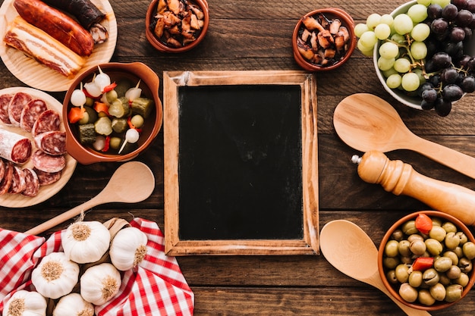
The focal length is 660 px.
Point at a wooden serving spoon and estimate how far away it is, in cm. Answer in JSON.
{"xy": [113, 192], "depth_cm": 82.3}
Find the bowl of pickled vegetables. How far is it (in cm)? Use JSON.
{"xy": [112, 112], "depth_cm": 78.6}
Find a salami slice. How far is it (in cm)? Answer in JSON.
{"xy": [17, 107], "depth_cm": 80.7}
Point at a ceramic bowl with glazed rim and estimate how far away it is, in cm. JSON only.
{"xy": [149, 119], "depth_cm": 80.4}
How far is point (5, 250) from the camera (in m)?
0.810
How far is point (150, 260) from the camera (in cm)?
82.6
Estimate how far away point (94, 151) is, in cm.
79.6
